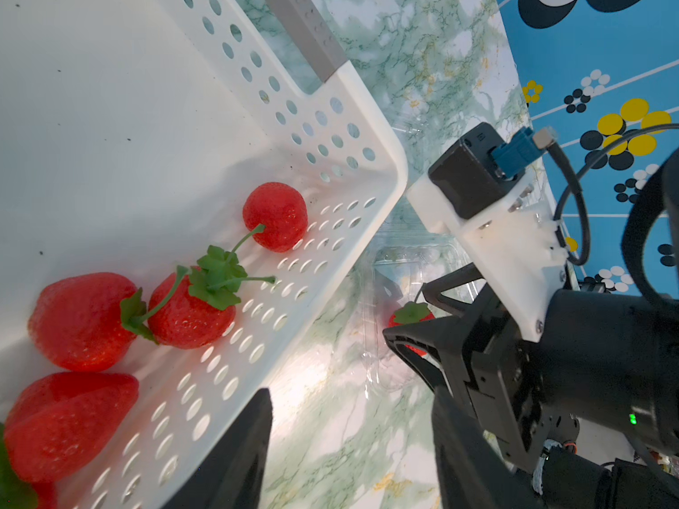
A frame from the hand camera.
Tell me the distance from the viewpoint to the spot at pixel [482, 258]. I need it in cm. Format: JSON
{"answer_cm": 13.6}

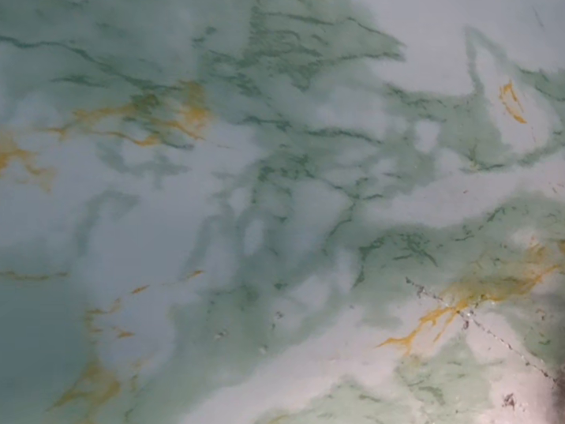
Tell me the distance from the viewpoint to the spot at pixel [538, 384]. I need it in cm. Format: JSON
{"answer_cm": 15.2}

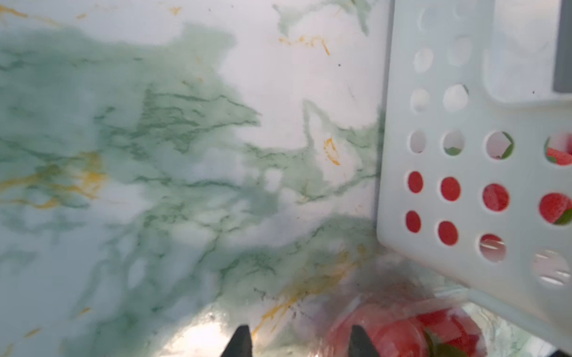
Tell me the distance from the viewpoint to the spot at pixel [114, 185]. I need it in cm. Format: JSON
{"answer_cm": 9.3}

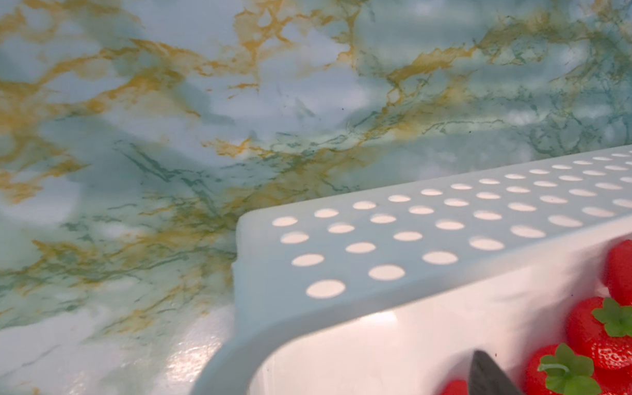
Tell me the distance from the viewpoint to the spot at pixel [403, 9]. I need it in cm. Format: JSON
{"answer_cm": 13.6}

